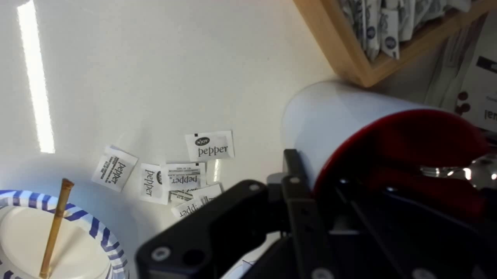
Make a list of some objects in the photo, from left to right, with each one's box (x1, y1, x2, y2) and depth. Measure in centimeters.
- blue striped paper plate: [0, 190, 129, 279], 23.1 cm
- brown wooden stick: [39, 178, 74, 279], 18.4 cm
- white paper packet: [91, 146, 137, 192], 24.1 cm
- white paper packet: [139, 163, 169, 205], 25.0 cm
- white paper packet: [163, 162, 206, 191], 24.6 cm
- white paper packet: [169, 188, 198, 203], 25.6 cm
- white paper packet: [185, 131, 235, 162], 23.9 cm
- white paper packet: [190, 184, 222, 201], 25.4 cm
- wooden box: [294, 0, 497, 87], 16.0 cm
- white paper packet: [355, 0, 367, 51], 16.1 cm
- white paper packet: [365, 0, 381, 61], 15.8 cm
- white paper packet: [380, 9, 400, 60], 15.7 cm
- white paper packet: [399, 0, 416, 41], 15.6 cm
- metal spoon: [420, 153, 497, 190], 13.0 cm

